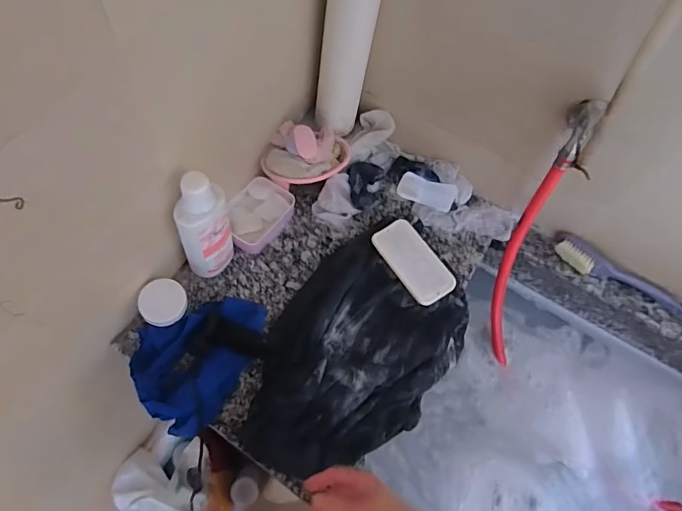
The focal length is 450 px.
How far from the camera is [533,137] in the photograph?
79.5cm

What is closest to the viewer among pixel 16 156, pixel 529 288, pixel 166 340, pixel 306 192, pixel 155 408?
pixel 16 156

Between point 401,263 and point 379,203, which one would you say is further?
point 379,203

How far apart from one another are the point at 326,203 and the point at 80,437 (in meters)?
0.62

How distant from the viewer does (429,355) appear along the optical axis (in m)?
0.69

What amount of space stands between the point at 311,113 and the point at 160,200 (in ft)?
1.19

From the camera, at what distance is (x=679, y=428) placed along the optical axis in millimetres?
853

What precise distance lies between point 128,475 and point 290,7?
3.142 ft

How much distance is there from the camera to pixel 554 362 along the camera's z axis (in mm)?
879

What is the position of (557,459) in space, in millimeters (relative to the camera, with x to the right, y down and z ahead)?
(352, 341, 796)

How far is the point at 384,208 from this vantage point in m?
0.84

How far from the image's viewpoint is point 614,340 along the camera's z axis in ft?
3.02

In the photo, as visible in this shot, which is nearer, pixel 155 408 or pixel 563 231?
pixel 155 408

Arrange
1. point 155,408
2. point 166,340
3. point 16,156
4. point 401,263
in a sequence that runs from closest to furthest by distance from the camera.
1. point 16,156
2. point 155,408
3. point 166,340
4. point 401,263

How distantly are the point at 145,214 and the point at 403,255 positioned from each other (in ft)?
1.29

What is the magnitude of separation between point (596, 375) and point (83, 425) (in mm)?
937

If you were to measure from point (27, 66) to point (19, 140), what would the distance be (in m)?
0.06

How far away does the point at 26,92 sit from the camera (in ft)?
1.13

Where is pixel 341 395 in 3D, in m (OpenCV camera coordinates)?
(-0.003, 0.196, 0.628)

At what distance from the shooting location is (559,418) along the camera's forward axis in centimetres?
83.2

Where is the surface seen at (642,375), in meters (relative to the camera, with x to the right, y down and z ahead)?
(0.543, 0.223, 0.904)

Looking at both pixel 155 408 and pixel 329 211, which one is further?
pixel 329 211

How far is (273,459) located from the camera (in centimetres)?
58.6
